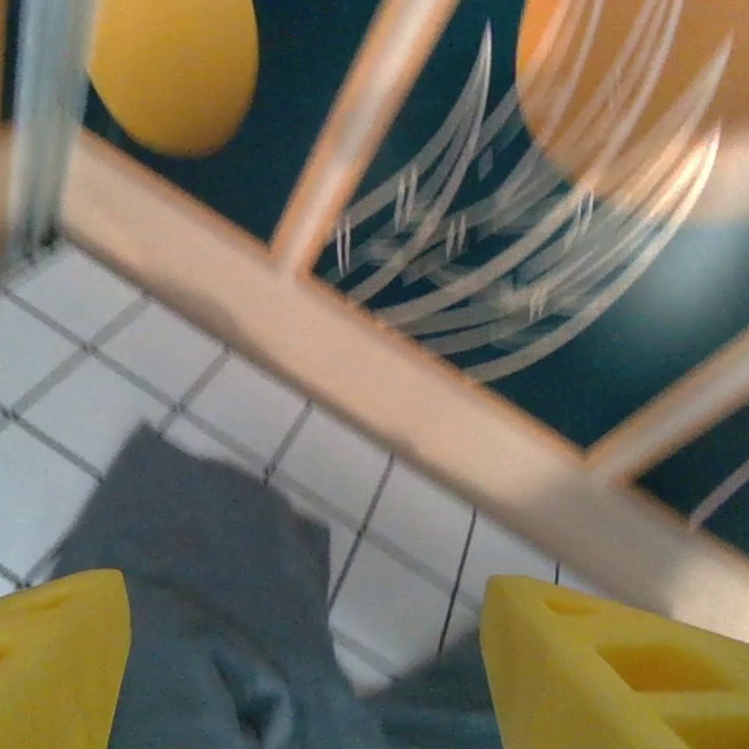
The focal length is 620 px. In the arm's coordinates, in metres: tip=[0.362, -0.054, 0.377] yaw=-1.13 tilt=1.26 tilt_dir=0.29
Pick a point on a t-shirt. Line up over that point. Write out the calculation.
T-shirt: pixel (206, 564)
Going straight down, the gripper lands: below the image
Offset right in the image ≈ 0.082 m
Offset up in the image ≈ 0.188 m
Image right, in the arm's axes = (cos(yaw), sin(yaw)) = (cos(-1.13), sin(-1.13)) = (0.427, -0.904)
Image up, in the arm's axes = (-sin(yaw), cos(yaw)) = (0.904, 0.427)
Move = offset right * image right + offset up * image up = 0.082 * (0.427, -0.904) + 0.188 * (0.904, 0.427) = (0.205, 0.006) m
Goal = tip + move = (0.362, -0.054) + (0.205, 0.006) = (0.567, -0.048) m
Distance to move = sqrt(0.205^2 + 0.006^2) = 0.205 m
Lined up to begin with (within 0.02 m)? 0.205 >= 0.02, so no
